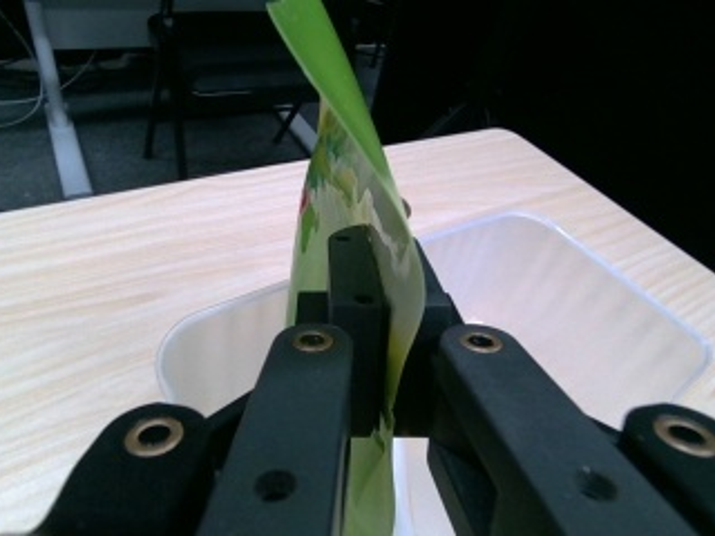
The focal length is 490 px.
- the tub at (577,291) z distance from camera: 283 millimeters
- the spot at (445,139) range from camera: 542 millimeters
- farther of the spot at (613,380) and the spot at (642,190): the spot at (642,190)
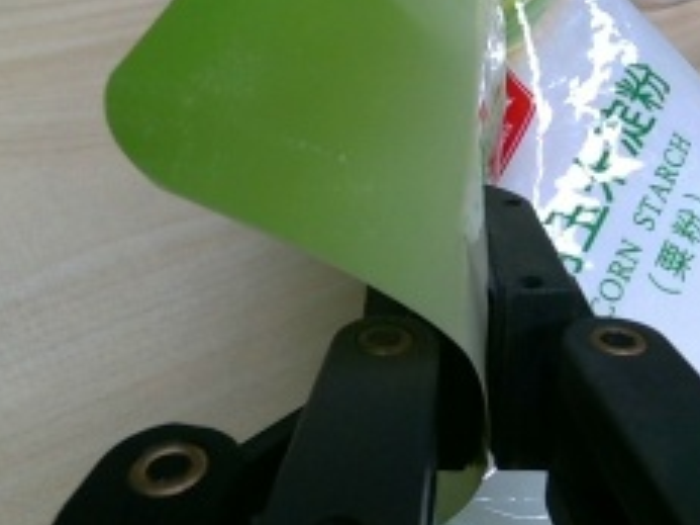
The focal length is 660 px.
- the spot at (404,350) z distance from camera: 78 millimeters
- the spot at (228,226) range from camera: 176 millimeters
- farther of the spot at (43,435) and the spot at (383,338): the spot at (43,435)
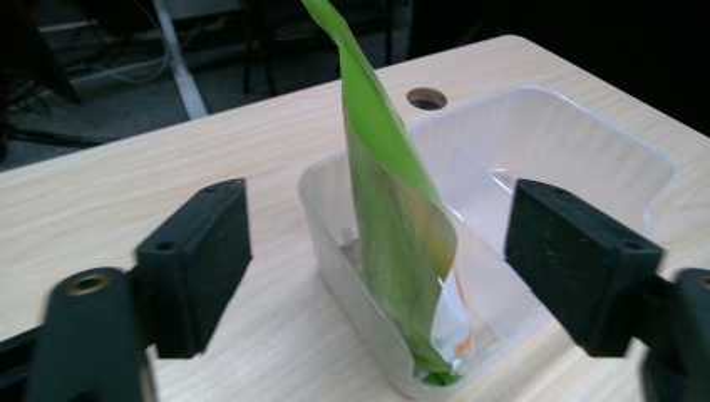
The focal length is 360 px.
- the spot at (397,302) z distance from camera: 161 millimeters
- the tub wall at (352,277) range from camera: 195 millimeters
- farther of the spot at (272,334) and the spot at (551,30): the spot at (551,30)
